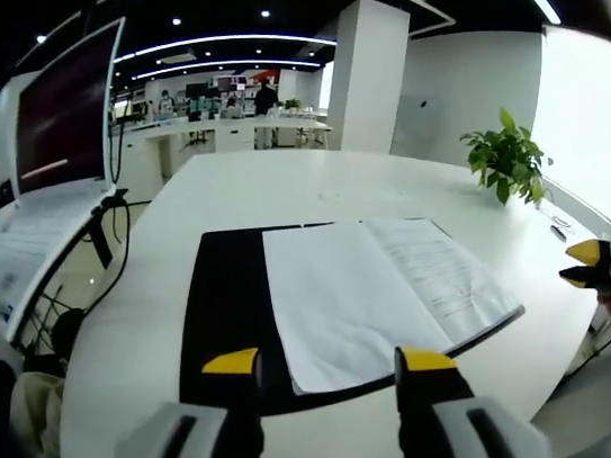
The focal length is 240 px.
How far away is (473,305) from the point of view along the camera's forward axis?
25.6 cm

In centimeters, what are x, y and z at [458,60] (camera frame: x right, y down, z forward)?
(197.0, -236.1, 208.4)

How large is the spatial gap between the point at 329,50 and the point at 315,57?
541 mm

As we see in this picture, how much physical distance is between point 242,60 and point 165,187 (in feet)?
21.73

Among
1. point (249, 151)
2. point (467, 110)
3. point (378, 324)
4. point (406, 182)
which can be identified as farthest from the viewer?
point (467, 110)

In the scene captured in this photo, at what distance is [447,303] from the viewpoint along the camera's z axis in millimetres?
265

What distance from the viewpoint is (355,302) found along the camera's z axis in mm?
279

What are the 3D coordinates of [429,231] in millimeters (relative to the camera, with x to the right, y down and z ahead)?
(254, 2, 441)

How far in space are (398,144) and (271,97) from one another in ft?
8.05

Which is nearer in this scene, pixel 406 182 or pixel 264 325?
pixel 264 325

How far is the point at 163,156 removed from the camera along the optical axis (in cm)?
267.6

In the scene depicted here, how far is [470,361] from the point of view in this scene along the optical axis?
19.4 cm

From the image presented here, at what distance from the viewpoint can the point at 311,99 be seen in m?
6.28

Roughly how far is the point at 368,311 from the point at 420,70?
400.6cm

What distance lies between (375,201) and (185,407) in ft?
1.90

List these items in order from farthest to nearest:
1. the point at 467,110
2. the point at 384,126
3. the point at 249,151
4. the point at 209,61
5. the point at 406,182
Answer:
1. the point at 209,61
2. the point at 384,126
3. the point at 467,110
4. the point at 249,151
5. the point at 406,182

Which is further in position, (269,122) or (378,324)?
(269,122)

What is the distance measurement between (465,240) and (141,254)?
65.2 centimetres

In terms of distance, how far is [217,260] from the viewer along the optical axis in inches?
13.60

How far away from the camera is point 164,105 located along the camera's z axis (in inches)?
170.43

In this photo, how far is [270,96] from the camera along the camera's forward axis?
12.859ft

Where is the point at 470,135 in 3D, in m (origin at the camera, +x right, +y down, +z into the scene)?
(0.619, -0.373, 0.693)

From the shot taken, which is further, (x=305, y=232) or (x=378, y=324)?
(x=305, y=232)
